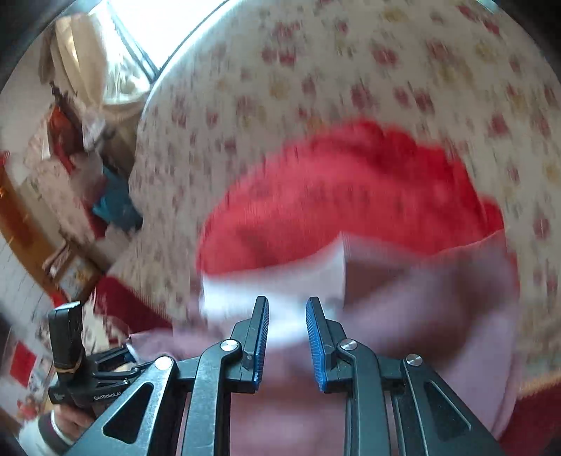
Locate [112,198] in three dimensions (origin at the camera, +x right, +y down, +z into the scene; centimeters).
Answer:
(-76.3, -22.8, 73.6)

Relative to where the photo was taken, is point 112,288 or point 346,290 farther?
point 112,288

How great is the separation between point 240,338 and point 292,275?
70 millimetres

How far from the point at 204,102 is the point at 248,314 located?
323mm

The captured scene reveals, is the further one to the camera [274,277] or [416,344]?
[274,277]

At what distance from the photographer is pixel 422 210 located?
11.3 cm

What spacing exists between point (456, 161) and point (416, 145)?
41 mm

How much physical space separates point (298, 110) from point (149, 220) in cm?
56.9

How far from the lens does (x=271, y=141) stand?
0.251 metres

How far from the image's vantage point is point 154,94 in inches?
14.19

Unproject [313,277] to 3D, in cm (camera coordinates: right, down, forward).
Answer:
(2.0, 1.9, 13.7)

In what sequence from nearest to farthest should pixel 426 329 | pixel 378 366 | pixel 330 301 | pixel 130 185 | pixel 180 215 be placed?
pixel 378 366 → pixel 426 329 → pixel 330 301 → pixel 180 215 → pixel 130 185

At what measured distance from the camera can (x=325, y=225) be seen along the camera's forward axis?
0.443 ft

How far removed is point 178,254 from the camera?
0.477 meters

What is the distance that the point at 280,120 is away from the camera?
23.2 centimetres

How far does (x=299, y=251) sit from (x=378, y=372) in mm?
95

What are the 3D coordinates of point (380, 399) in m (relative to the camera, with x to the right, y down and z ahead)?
(0.030, 0.046, 0.049)

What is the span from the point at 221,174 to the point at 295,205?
0.695 ft

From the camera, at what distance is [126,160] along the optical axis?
915 millimetres

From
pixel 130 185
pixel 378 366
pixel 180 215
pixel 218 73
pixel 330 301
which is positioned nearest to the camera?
pixel 378 366

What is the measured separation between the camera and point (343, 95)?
18.0 centimetres

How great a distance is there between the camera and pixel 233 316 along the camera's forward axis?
18.1 cm

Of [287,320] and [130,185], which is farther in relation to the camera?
[130,185]
